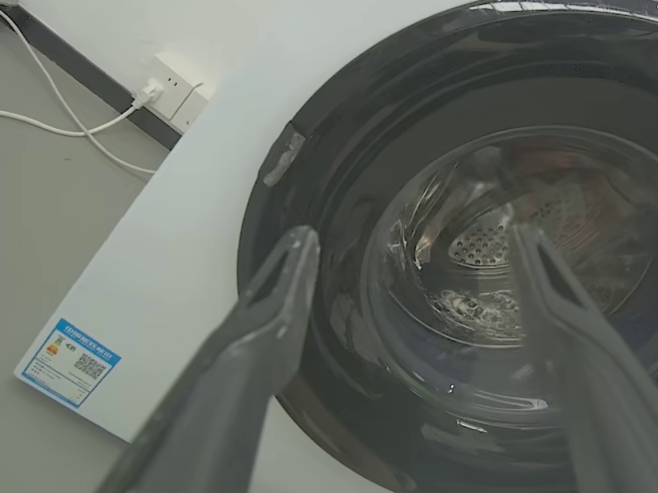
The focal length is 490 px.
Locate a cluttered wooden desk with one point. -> I can't answer that: there isn't a cluttered wooden desk in the photo.
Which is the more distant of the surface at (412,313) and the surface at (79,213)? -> The surface at (79,213)
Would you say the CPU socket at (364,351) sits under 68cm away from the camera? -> I don't see any CPU socket in this image.
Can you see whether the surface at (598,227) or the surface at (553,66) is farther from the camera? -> The surface at (598,227)
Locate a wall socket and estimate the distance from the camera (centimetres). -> (171,87), 105.7cm
